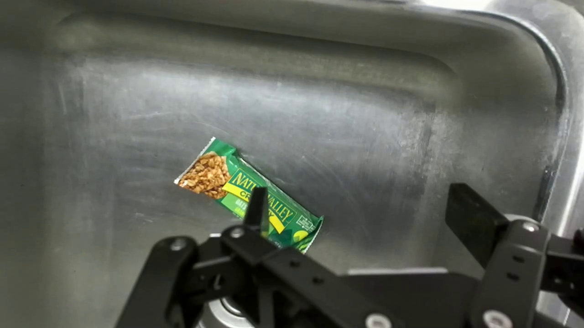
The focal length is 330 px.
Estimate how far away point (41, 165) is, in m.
0.281
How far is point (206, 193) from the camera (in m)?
0.302
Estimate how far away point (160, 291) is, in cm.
8.5
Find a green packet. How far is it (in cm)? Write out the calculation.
Position in the image: (220, 176)
Edges: (195, 159), (317, 233)
Size in the image = sqrt((317 - 195)^2 + (233 - 159)^2) = 143 px
Actual size ≈ 12.9 cm
Depth = focal length * actual size / size in the image = 330 * 12.9 / 143 = 29.8 cm
